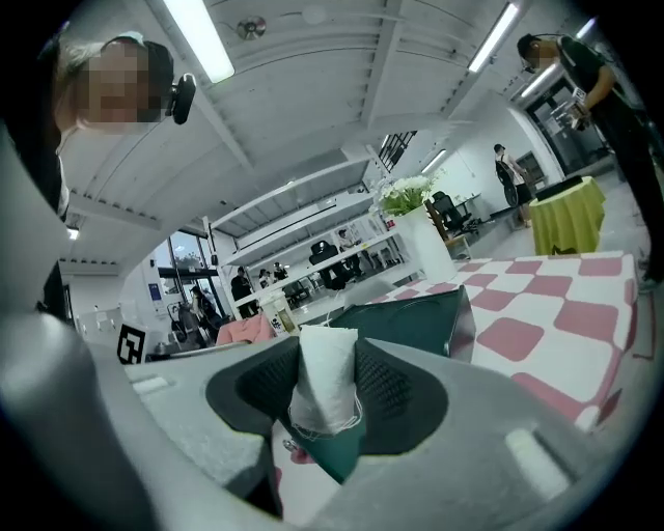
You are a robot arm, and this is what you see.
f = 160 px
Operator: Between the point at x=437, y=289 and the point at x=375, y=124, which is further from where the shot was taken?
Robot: point at x=375, y=124
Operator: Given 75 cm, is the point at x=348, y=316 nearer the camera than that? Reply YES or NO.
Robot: YES
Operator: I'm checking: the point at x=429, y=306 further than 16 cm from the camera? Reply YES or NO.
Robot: YES
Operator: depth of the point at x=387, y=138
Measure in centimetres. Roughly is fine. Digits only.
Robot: 390
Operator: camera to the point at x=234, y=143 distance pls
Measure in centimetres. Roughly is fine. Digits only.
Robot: 140
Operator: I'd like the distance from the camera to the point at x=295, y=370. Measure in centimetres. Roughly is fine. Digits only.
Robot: 9
